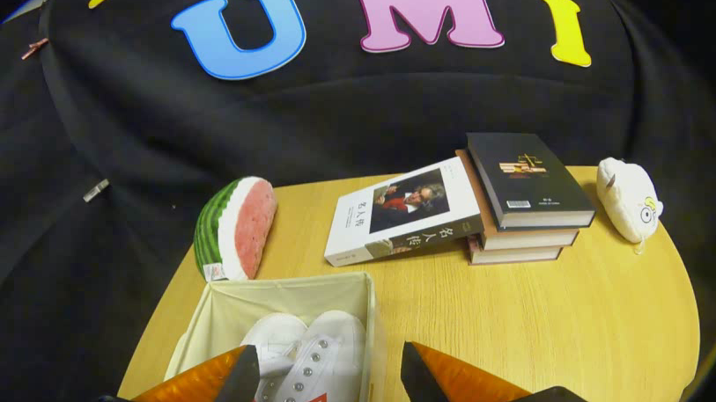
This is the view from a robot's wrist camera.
Need depth of the surface at (225, 279) from the camera. [mm] Roughly is fine.
About 449 millimeters.
Is the surface at (327, 211) farther from the camera than the surface at (388, 284), or is it the other way around?
The surface at (327, 211).
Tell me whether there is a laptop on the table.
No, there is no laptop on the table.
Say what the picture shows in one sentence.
The picture shows a robot gripper's view of a wooden table with books, plush toys and a box of white shoes in front of a black backdrop.
Let me know the depth of the surface at (143, 143). [mm] Roughly is fine.
About 719 millimeters.
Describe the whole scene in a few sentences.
A light wooden table stands in front of a black cloth backdrop with large colorful letters on it. On the table are a plush watermelon slice, several books, a small white plush toy and an open cream-colored box holding white shoes. Two orange and black gripper fingers reach in from the bottom edge.
From where this photo was taken, how far away is the open storage box at (289, 288)? [mm] Roughly is fine.
About 277 millimeters.
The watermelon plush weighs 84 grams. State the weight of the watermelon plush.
The watermelon plush weighs 84 grams.
